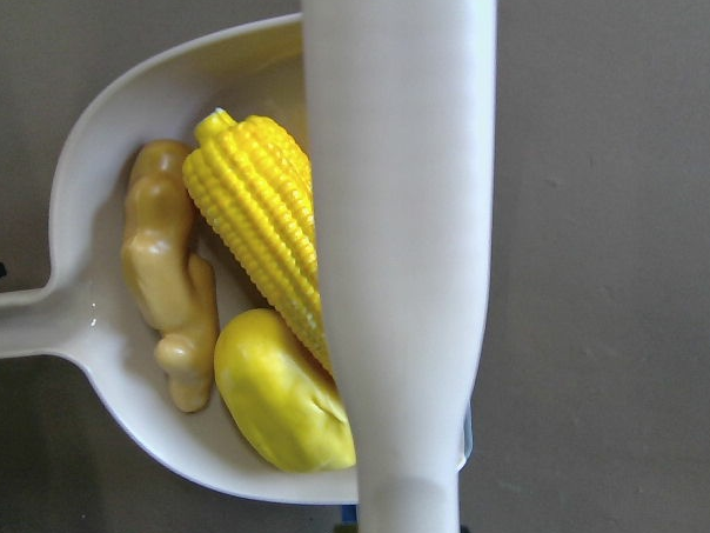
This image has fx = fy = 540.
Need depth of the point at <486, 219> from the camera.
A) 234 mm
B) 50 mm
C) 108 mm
C)
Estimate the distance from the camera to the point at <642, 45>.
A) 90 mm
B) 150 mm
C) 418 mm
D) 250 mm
D)
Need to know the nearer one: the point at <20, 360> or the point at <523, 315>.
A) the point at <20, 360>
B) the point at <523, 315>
B)
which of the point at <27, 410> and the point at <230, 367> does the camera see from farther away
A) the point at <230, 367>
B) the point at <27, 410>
B)
